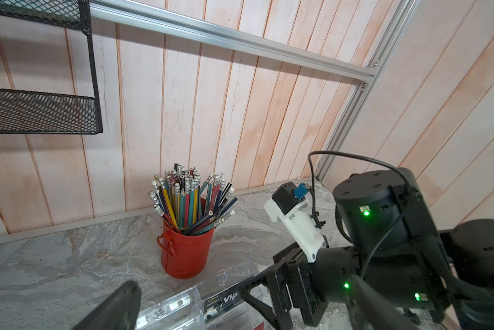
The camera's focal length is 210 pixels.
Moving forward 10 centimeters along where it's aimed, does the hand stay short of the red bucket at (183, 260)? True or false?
true

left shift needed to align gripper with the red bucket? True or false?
true

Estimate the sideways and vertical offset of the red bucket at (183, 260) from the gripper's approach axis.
left 9.8 centimeters, down 21.2 centimeters

